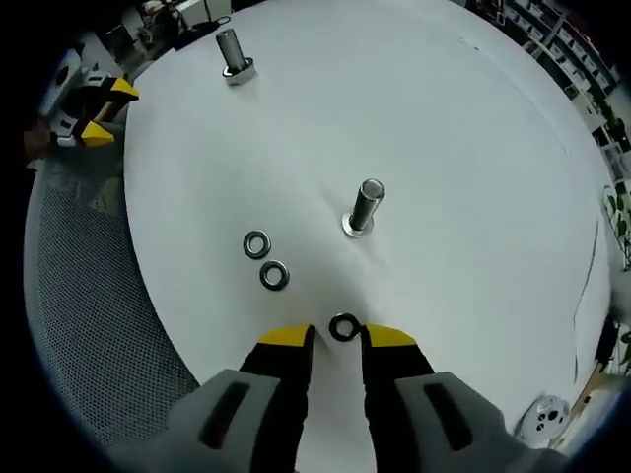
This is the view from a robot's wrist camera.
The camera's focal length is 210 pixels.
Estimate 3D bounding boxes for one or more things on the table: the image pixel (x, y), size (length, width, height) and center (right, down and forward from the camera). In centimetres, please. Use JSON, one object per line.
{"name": "silver metal bolt", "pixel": [358, 223], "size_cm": [1.8, 1.2, 5.8], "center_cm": [2.3, -1.1, 10.3]}

